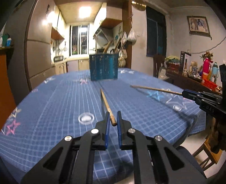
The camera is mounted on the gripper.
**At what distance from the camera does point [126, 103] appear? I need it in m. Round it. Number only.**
0.24

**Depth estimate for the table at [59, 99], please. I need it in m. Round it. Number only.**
0.26

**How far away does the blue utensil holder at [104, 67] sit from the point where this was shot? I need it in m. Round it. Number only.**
0.42

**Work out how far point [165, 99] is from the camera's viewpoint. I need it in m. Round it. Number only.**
0.26

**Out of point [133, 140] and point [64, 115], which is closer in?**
point [133, 140]

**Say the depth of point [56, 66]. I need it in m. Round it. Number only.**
1.35

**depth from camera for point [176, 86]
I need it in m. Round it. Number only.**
0.38

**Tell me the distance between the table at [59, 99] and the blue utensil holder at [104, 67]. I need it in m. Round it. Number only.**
0.26

